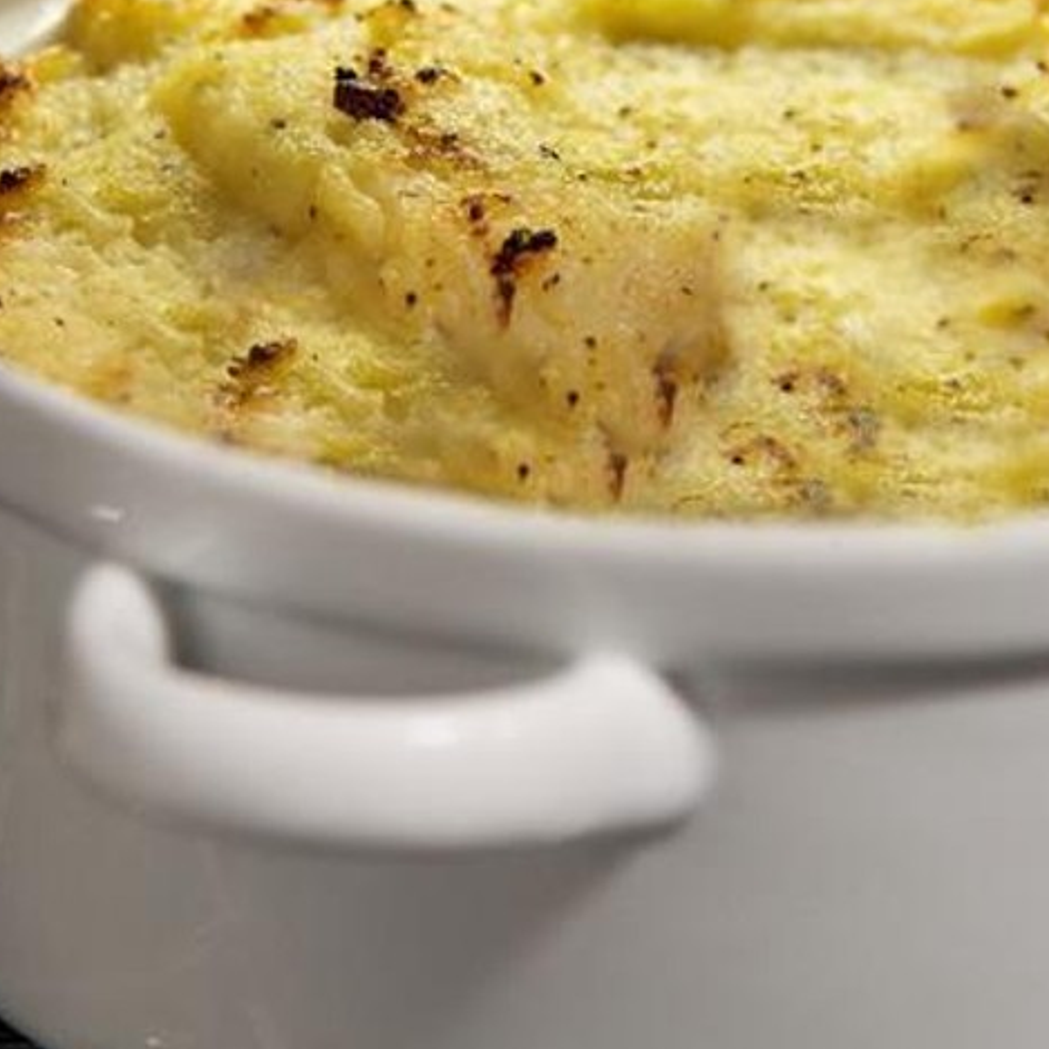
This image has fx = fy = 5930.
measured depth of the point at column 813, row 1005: 21.2 inches
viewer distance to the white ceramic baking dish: 20.6 inches
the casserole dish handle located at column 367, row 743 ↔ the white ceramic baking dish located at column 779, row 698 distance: 1.5 inches
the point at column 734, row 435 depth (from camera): 22.6 inches
